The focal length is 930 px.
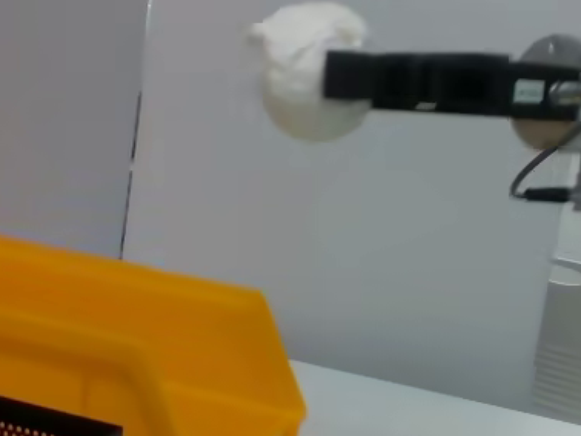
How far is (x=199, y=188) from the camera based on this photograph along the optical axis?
881mm

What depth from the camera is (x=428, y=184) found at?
0.85 metres

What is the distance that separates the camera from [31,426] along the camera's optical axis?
32.0cm

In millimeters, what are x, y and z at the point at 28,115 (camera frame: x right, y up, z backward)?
(-194, 76, -719)

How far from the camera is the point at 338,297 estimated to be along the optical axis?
873 millimetres

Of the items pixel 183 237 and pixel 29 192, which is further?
pixel 183 237

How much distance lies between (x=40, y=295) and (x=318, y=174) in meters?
0.38

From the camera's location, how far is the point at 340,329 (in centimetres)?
87.6

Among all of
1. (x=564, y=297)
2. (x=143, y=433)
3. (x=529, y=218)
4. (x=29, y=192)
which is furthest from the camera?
(x=564, y=297)

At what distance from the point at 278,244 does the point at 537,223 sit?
0.24 m

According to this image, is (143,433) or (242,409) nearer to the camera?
(143,433)

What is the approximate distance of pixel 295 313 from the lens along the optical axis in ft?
2.89

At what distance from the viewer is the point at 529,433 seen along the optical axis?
0.70 m

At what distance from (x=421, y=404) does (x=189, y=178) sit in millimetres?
308

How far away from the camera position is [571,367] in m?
1.75

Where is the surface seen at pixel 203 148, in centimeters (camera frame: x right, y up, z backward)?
(-8.0, 6.5, -87.6)

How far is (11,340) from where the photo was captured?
1.295 feet

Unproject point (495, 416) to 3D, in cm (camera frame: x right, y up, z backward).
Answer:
(16.1, -15.7, -72.4)

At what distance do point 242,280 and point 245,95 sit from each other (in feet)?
0.56

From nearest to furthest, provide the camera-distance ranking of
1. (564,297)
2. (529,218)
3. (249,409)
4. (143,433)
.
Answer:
(143,433) → (249,409) → (529,218) → (564,297)

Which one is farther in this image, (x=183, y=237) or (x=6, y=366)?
(x=183, y=237)

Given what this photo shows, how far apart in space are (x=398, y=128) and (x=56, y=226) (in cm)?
30.8

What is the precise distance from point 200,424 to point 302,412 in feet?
0.18
